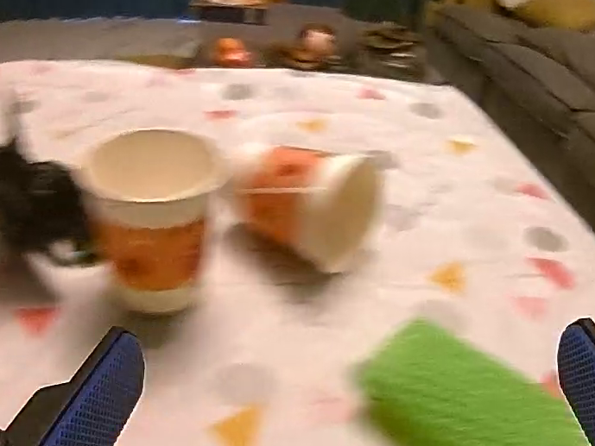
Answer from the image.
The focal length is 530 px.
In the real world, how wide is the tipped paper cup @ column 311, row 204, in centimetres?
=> 8.6 centimetres.
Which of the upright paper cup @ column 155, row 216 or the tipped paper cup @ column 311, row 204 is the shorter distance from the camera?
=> The upright paper cup.
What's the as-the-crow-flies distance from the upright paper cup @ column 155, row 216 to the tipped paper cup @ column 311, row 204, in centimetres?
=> 8.7 centimetres.
